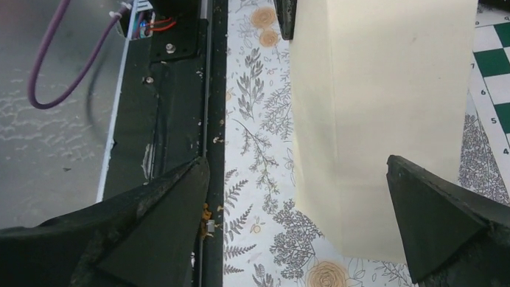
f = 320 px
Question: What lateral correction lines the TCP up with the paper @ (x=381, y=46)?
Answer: Right: 4.0 cm.

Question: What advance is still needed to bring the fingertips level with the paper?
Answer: 4.3 cm.

